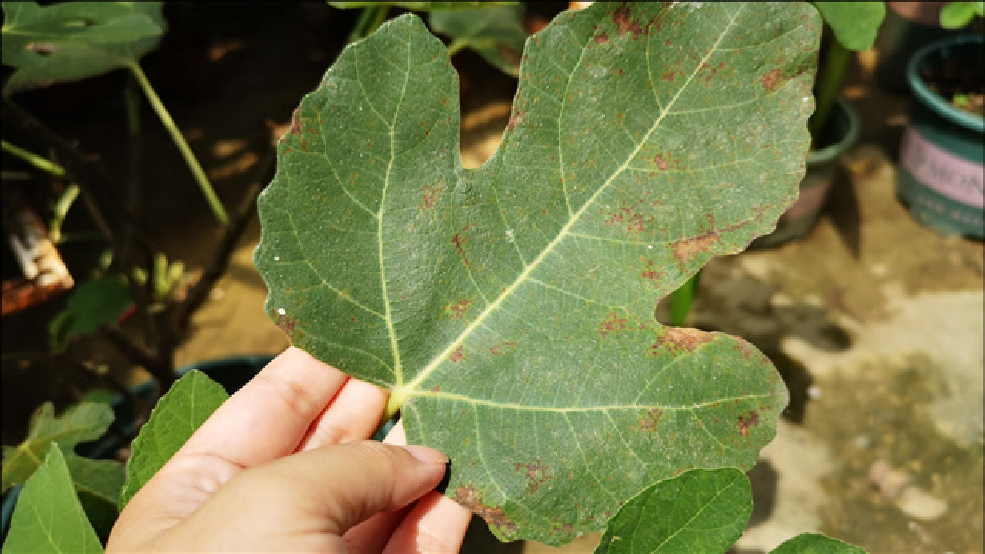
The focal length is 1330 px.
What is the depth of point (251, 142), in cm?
101.6
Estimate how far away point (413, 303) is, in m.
0.412
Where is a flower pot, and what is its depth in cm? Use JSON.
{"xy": [942, 148], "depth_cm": 88.5}
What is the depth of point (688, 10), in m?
0.402
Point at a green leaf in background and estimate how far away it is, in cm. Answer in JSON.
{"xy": [171, 428], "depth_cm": 41.1}
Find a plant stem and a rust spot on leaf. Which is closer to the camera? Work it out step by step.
Plant stem: at (180, 145), depth ≈ 61.2 cm
Rust spot on leaf: at (484, 510), depth ≈ 39.9 cm
Depths: 39.9 < 61.2
Answer: rust spot on leaf
